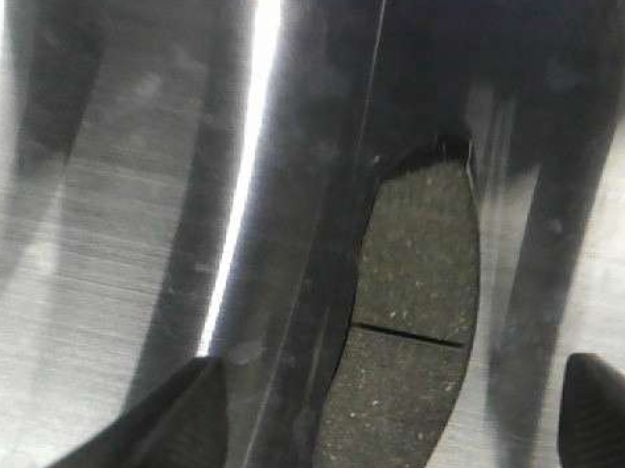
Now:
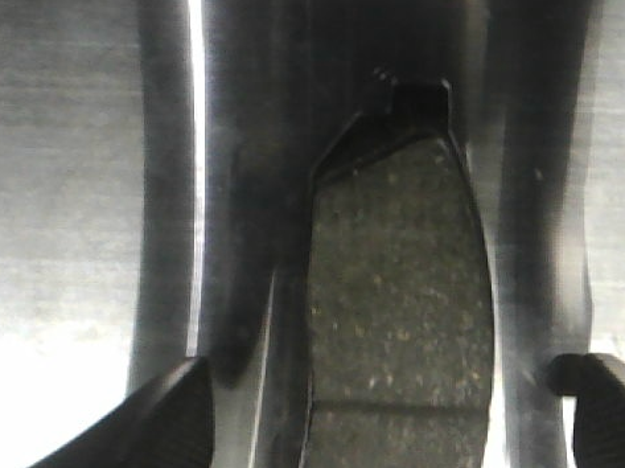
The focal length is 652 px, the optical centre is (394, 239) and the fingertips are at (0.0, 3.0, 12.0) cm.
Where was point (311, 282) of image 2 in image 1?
[366, 238]
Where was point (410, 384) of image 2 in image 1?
[417, 319]
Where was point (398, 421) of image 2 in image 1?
[405, 345]
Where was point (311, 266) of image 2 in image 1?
[368, 228]
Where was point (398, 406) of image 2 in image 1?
[407, 334]
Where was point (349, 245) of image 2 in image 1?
[395, 218]
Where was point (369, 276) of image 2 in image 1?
[404, 240]
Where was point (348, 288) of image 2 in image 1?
[389, 246]
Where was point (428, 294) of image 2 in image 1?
[440, 257]
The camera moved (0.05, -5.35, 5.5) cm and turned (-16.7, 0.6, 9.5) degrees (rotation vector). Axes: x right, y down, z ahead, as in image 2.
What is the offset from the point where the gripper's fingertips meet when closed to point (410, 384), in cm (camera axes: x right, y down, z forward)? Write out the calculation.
Same point in image 1: (417, 319)
Lens distortion: small
Without the rotation = (417, 319) rotated by (16.7, -0.6, -9.5) degrees = (407, 124)
Parallax in y = 124 - 384 = -260 px
Pixels from centre = 124 - 239 = -115 px
Depth = (focal length * move down - pixels from centre * move ahead) / parallax = (652 * (-5.35) - (-115) * 5.5) / (-260) = (-3488.2 - (-632.5)) / (-260) = -2855.7 / (-260) = 11.0 cm
Right of the camera = (x - centre x) * depth / focal length = (410 - 394) * 11.0 / 652 = 0.3 cm
Down from the camera = (y - centre y) * depth / focal length = (384 - 239) * 11.0 / 652 = 2.4 cm
Offset = (right, down, depth) - fingertips = (0.3, 2.4, 11.0) - (0.0, 3.0, 12.0) = (0.3, -0.6, -1.0) cm
If I closed now, would that point be between the fingertips? yes
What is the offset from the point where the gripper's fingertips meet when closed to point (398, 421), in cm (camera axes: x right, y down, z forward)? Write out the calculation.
Same point in image 1: (405, 345)
Lens distortion: small
Without the rotation = (405, 345) rotated by (16.7, -0.6, -9.5) degrees = (400, 152)
Parallax in y = 152 - 421 = -269 px
Pixels from centre = 152 - 239 = -87 px
Depth = (focal length * move down - pixels from centre * move ahead) / parallax = (652 * (-5.35) - (-87) * 5.5) / (-269) = (-3488.2 - (-478.5)) / (-269) = -3009.7 / (-269) = 11.2 cm
Right of the camera = (x - centre x) * depth / focal length = (398 - 394) * 11.2 / 652 = 0.1 cm
Down from the camera = (y - centre y) * depth / focal length = (421 - 239) * 11.2 / 652 = 3.1 cm
Offset = (right, down, depth) - fingertips = (0.1, 3.1, 11.2) - (0.0, 3.0, 12.0) = (0.1, 0.1, -0.8) cm
If I closed now, would that point be between the fingertips? yes
